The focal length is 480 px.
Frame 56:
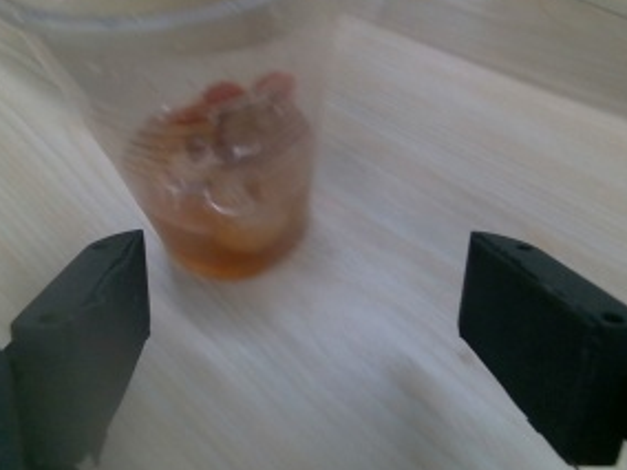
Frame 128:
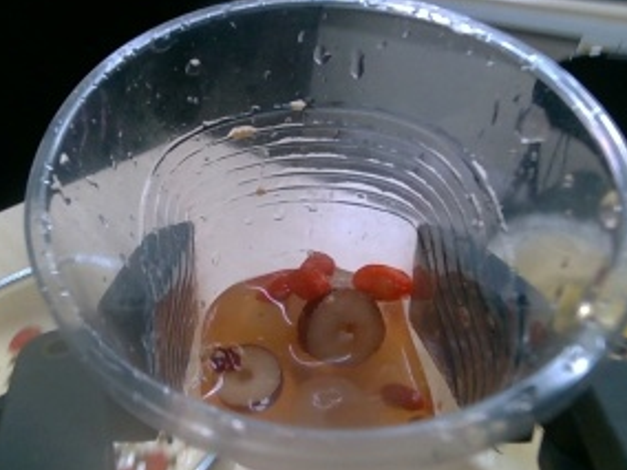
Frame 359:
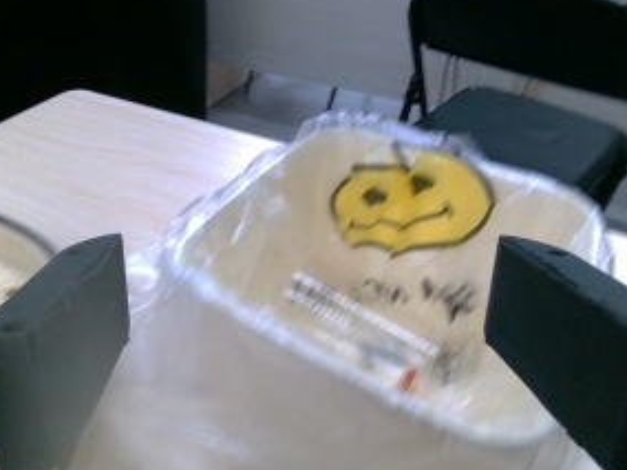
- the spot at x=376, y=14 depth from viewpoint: 156.1 centimetres
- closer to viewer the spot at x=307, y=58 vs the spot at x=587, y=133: the spot at x=587, y=133
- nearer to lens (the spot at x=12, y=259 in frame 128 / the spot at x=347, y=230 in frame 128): the spot at x=347, y=230 in frame 128
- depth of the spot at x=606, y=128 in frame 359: 117.7 centimetres
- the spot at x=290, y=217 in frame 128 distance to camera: 16.4 centimetres
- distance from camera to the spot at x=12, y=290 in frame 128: 22.1 centimetres
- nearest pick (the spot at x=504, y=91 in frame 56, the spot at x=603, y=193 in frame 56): the spot at x=603, y=193 in frame 56
